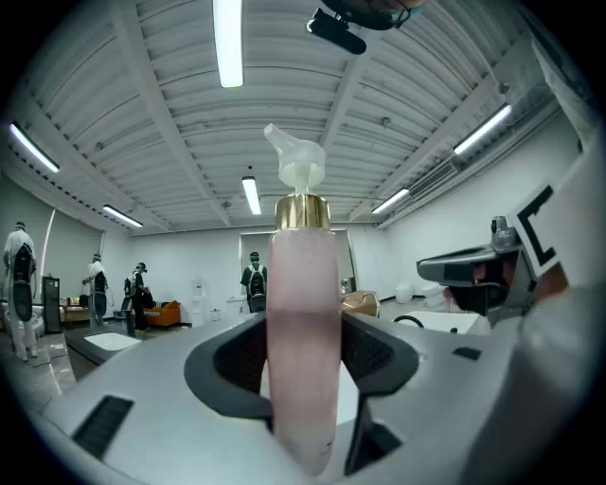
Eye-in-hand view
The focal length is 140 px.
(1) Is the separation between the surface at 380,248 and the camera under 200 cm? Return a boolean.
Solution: false
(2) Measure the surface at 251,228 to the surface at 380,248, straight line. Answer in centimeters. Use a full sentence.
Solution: The direct distance between the surface at 251,228 and the surface at 380,248 works out to 441.1 cm.
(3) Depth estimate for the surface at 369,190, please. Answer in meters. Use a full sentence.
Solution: The surface at 369,190 appears at a camera distance of 3.239 m.
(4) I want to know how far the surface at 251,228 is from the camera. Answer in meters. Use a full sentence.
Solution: The z-distance from the camera to the surface at 251,228 is 4.192 m.
